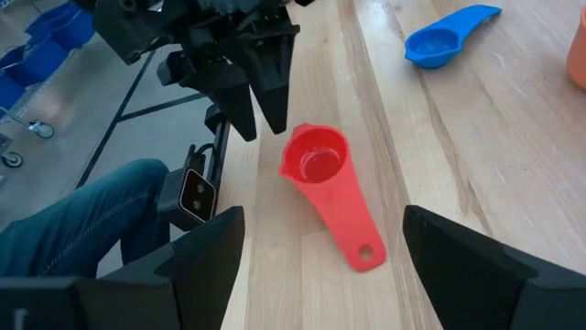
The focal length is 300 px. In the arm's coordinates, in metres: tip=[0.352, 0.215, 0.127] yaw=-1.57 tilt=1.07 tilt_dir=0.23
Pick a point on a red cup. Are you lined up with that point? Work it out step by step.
Red cup: at (316, 166)
Spot straight below the gripper: (381, 300)
Error right in the image ≈ -0.037 m
Error up in the image ≈ 0.118 m
Image right, in the arm's axes = (cos(yaw), sin(yaw)) = (cos(-1.57), sin(-1.57)) = (0.001, -1.000)
Image up, in the arm's axes = (-sin(yaw), cos(yaw)) = (1.000, 0.001)
Move = error right × image right + error up × image up = -0.037 × (0.001, -1.000) + 0.118 × (1.000, 0.001) = (0.118, 0.037) m
Goal = tip + move = (0.352, 0.215) + (0.118, 0.037) = (0.470, 0.252) m
Distance to move = √(0.118² + 0.037²) = 0.124 m
Lined up (within 0.02 m)? 0.124 ≥ 0.02, so no
